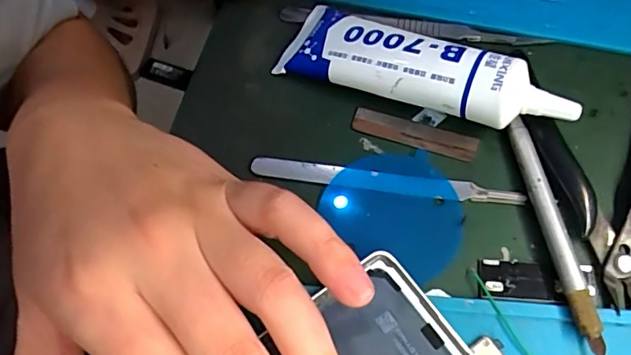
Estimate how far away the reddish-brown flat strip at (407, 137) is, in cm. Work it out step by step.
Endpoints: (352, 118), (476, 152)
True size ≈ 5.8 cm
Size in the image = √((476 − 352)² + (152 − 118)²) = 129 px
Focal length ≈ 500 px
Distance from the camera = focal length × true size / size in the image = 500 × 5.8 / 129 = 22.5 cm
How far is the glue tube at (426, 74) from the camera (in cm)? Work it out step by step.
Endpoints: (293, 39), (582, 110)
True size ≈ 13.3 cm
Size in the image = √((582 − 293)² + (110 − 39)²) = 298 px
Distance from the camera = focal length × true size / size in the image = 500 × 13.3 / 298 = 22.3 cm
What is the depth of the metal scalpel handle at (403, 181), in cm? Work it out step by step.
Endpoints: (250, 165), (526, 198)
True size ≈ 11.9 cm
Size in the image = √((526 − 250)² + (198 − 165)²) = 278 px
Distance from the camera = focal length × true size / size in the image = 500 × 11.9 / 278 = 21.4 cm
